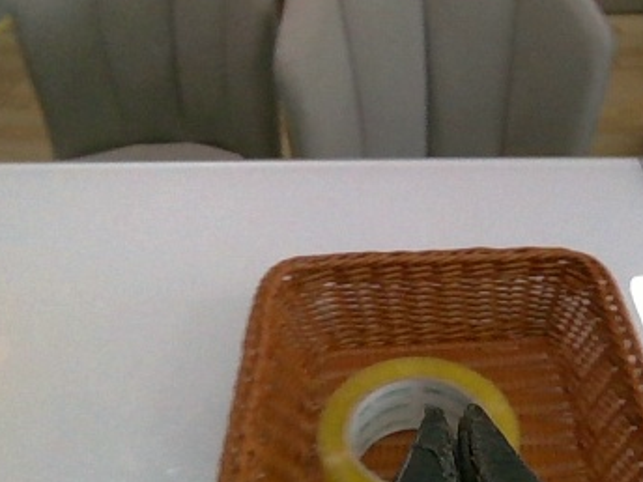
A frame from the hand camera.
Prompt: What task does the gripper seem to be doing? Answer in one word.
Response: Grasping

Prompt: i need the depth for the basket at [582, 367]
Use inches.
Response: 18.8 in

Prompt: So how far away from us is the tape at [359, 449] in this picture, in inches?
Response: 17.0 in

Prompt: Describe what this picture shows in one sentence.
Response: A dark gripper reaches toward a yellowish roll of tape in a brown woven basket on a white table, with grey chairs behind it.

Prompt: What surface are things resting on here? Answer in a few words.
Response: A white table

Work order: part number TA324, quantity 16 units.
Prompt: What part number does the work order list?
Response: The work order lists part number TA324.

